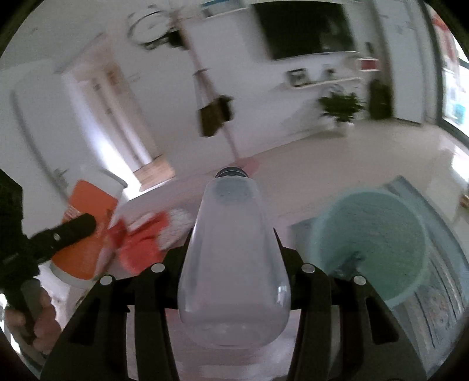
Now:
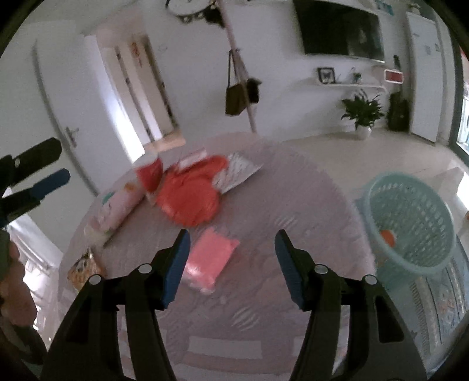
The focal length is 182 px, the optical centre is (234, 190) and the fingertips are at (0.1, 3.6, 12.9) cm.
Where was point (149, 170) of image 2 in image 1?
[115, 229]
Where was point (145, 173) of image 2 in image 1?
[112, 232]
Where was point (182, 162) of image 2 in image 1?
[133, 224]
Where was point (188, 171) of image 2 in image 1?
[138, 232]
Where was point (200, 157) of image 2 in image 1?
[147, 218]
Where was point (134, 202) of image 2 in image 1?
[109, 253]
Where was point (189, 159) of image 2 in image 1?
[137, 222]
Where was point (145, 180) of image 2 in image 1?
[113, 237]
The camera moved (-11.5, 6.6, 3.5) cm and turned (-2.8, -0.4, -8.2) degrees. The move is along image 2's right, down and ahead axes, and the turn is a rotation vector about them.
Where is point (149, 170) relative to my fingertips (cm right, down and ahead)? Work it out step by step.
In image 1: (115, 229)
Lens distortion: too large to triangulate
Depth ~ 27.8 cm
Right of the camera ~ -14.1 cm
Down from the camera ~ -3.4 cm
From the fingertips = (right, down, depth) - fingertips = (-14.1, -3.4, 27.8) - (0.1, 3.6, 12.9) = (-14.2, -7.0, 14.9) cm
Would closing now pinch that exact spot? no
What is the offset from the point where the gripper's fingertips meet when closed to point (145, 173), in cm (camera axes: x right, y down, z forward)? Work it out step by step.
In image 1: (112, 232)
Lens distortion: too large to triangulate
Depth ~ 27.6 cm
Right of the camera ~ -14.8 cm
Down from the camera ~ -2.9 cm
From the fingertips = (right, down, depth) - fingertips = (-14.8, -2.9, 27.6) - (0.1, 3.6, 12.9) = (-14.9, -6.5, 14.7) cm
Would closing now pinch that exact spot? no
